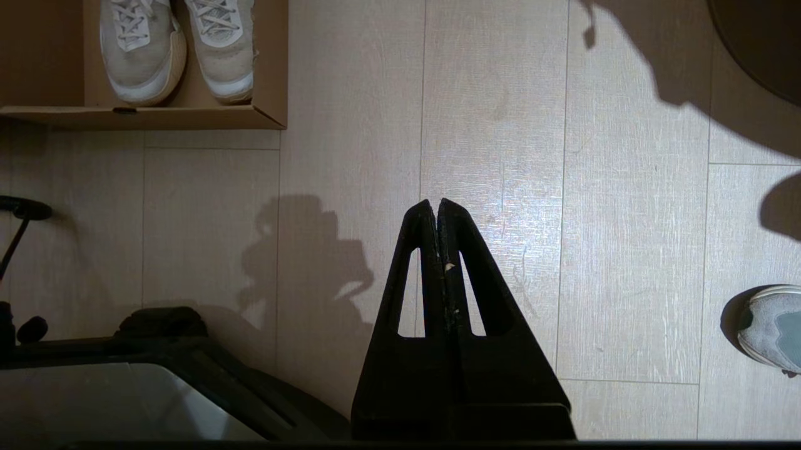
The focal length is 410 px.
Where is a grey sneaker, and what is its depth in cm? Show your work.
Pixel: (768, 336)
Opposite edges: (769, 287), (769, 364)
Apparent span = 364 - 287 = 77 px
Actual span ≈ 10.1 cm
Depth = focal length × actual span / apparent span = 410 × 10.1 / 77 = 53.8 cm
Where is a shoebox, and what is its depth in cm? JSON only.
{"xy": [57, 92], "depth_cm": 55.4}
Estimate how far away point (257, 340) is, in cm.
60.0
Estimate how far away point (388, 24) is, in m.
0.57
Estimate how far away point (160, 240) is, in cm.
60.1
